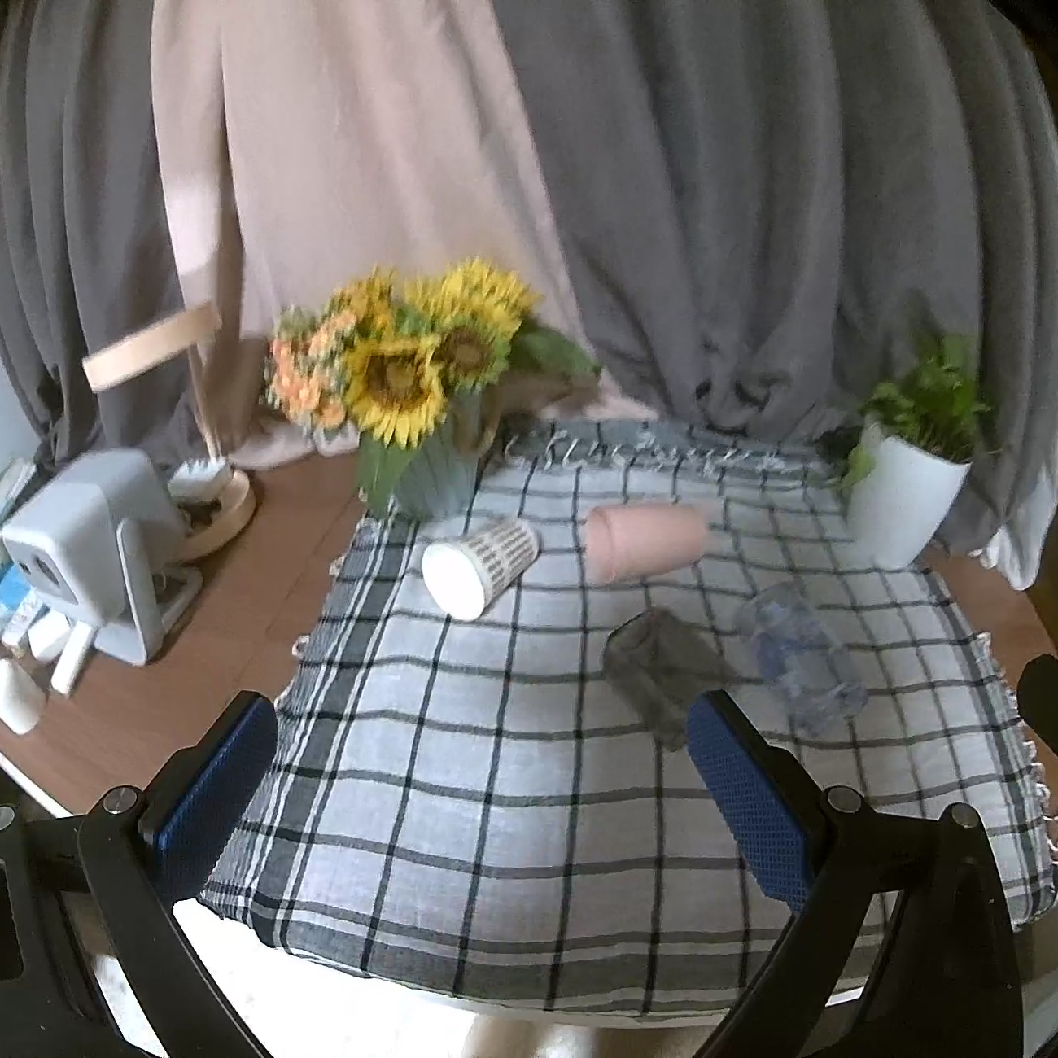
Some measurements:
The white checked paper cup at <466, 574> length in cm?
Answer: 11 cm.
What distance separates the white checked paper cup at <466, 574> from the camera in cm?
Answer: It's roughly 42 cm from the lens.
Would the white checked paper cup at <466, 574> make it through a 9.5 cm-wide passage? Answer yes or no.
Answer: yes
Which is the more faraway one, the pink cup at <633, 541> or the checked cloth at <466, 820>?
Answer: the pink cup
